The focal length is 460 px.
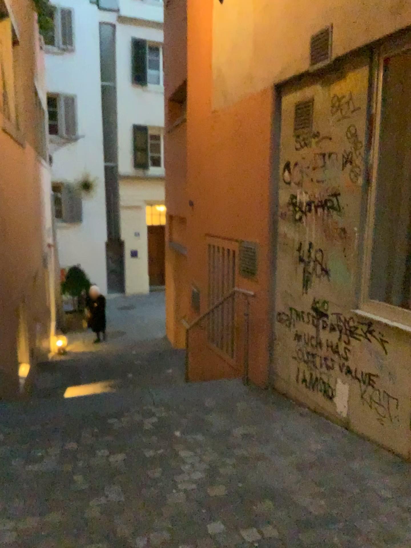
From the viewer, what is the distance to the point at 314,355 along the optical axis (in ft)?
11.4

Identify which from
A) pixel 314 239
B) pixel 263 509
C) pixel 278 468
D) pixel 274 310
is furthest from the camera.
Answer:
pixel 274 310

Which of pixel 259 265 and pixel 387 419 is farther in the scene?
pixel 259 265

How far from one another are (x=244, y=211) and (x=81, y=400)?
2.23 metres

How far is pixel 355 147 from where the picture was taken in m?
2.94

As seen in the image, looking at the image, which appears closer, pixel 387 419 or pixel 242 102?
pixel 387 419

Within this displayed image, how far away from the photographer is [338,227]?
3141 millimetres

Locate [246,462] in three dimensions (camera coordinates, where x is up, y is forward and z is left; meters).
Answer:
(-1.15, 2.70, -0.25)

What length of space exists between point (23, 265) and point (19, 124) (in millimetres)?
1470

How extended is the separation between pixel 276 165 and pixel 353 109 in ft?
3.20

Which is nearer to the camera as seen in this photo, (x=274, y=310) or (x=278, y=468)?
(x=278, y=468)

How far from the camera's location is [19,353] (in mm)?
4582

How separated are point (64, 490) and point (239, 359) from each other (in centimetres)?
240

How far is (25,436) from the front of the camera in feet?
10.3

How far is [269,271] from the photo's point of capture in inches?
160

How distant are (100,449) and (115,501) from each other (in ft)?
2.02

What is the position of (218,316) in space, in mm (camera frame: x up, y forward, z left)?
(-513, 4797, -144)

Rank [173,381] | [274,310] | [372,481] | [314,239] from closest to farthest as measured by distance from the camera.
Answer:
[372,481]
[314,239]
[274,310]
[173,381]

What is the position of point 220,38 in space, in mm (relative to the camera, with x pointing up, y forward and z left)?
(2305, 4586, -159)

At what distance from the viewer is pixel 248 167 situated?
13.8 ft

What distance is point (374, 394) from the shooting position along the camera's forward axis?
2.88 metres

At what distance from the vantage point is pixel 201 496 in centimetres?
235

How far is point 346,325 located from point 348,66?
1711 mm
